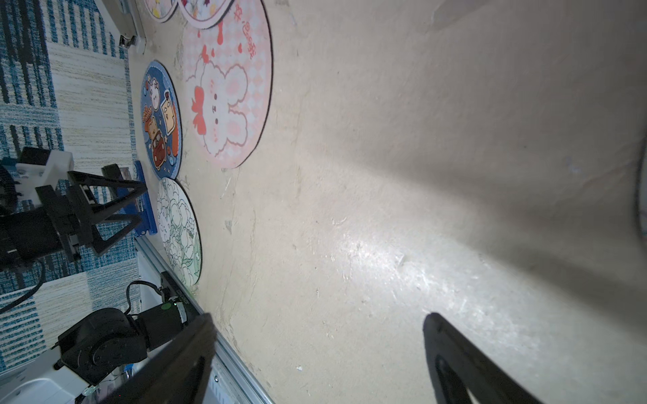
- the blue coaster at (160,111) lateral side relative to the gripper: left
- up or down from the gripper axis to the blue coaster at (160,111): up
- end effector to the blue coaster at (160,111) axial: 32.5 cm
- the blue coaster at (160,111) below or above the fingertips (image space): above
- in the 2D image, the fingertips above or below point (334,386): above
